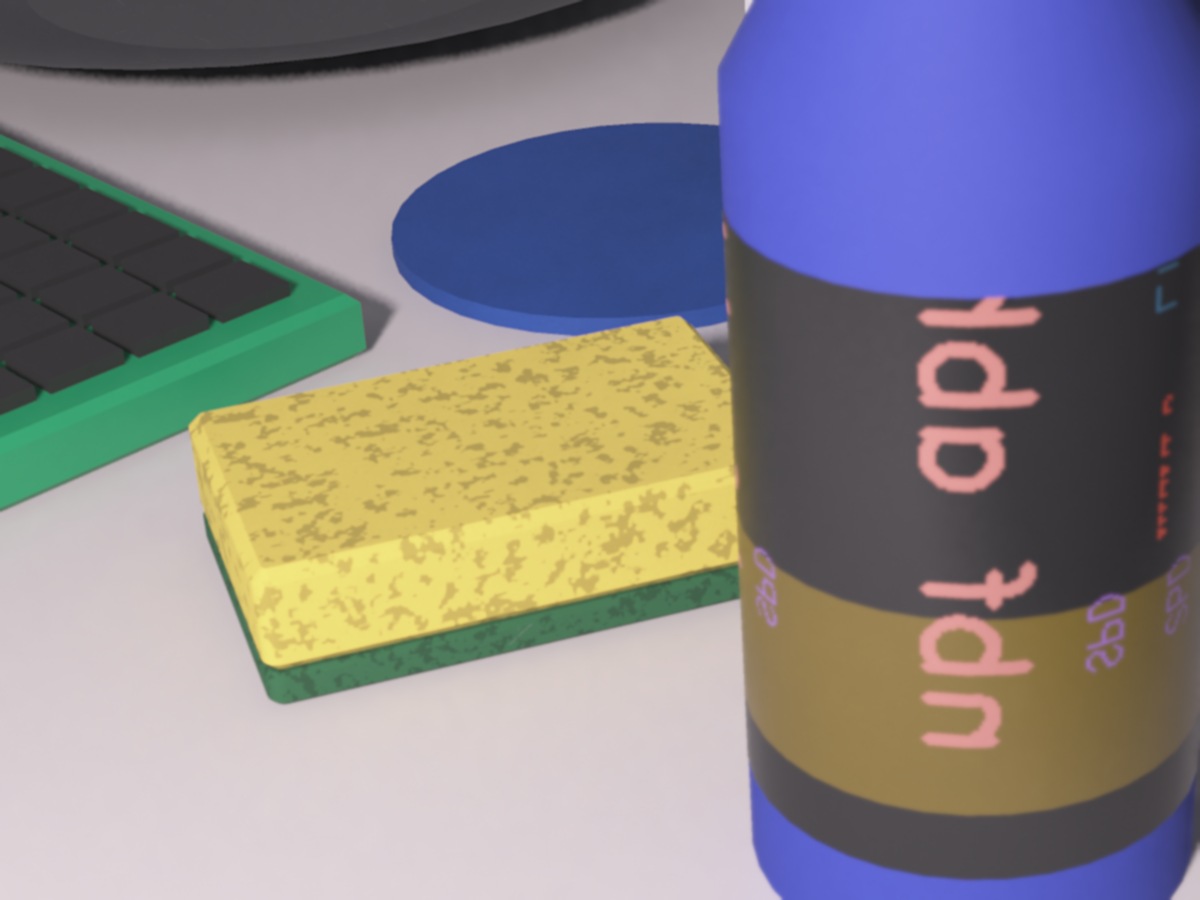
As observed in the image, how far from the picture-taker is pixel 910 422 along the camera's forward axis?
0.974ft

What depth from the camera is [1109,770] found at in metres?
0.323

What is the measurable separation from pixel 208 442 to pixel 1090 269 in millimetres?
184

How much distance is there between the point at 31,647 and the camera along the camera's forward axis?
1.372 feet

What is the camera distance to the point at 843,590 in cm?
31.3

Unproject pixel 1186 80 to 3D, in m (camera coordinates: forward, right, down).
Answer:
(0.287, 0.066, -0.041)

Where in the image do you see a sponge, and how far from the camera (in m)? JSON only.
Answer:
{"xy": [473, 506], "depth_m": 0.400}

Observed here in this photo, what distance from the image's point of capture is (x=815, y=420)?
304 millimetres

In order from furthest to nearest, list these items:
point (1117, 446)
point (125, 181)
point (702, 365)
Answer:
1. point (125, 181)
2. point (702, 365)
3. point (1117, 446)

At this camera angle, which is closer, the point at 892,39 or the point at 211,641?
the point at 892,39

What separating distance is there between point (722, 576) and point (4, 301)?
0.168 meters

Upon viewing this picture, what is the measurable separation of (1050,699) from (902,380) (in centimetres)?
4.8

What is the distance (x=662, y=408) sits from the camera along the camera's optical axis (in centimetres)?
42.5

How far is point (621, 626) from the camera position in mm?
412

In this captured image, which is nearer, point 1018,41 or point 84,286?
point 1018,41

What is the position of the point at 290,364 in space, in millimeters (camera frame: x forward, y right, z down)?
(490, -59, -16)

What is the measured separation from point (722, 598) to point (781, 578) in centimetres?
9.4

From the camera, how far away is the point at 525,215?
549 millimetres
